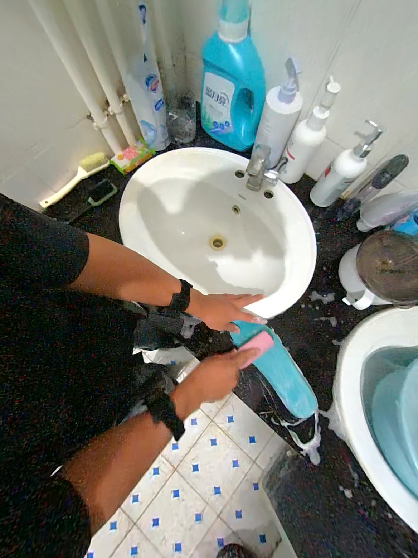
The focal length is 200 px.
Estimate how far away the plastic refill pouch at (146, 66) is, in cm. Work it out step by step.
Opposite edges: (130, 0), (157, 151)
Actual size ≈ 38.0 cm
Size in pixels = √((157 - 130)² + (151 - 0)²) = 153 px
Depth = focal length × actual size / size in pixels = 200 × 38.0 / 153 = 49.7 cm
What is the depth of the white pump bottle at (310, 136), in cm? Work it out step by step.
Opposite edges: (338, 83), (281, 181)
Actual size ≈ 26.7 cm
Size in pixels = √((338 - 281)² + (181 - 83)²) = 113 px
Depth = focal length × actual size / size in pixels = 200 × 26.7 / 113 = 47.3 cm
